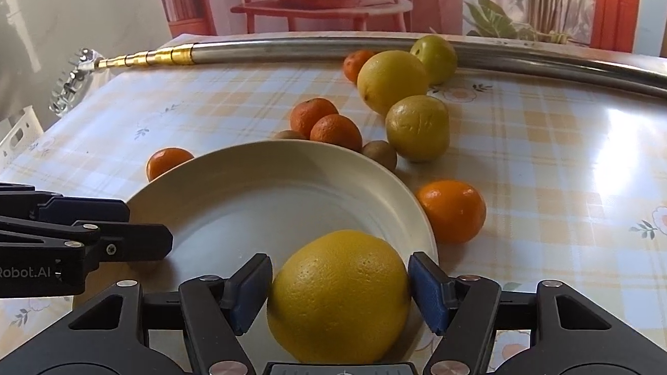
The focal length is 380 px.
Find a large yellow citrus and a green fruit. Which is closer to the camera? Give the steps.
Large yellow citrus: pixel (339, 300), depth ≈ 10.9 cm
Green fruit: pixel (437, 55), depth ≈ 33.0 cm
Depths: 10.9 < 33.0
Closer to the camera: large yellow citrus
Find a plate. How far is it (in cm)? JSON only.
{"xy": [235, 202], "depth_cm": 24.4}
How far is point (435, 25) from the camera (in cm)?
76.2
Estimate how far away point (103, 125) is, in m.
0.383
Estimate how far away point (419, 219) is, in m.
0.185
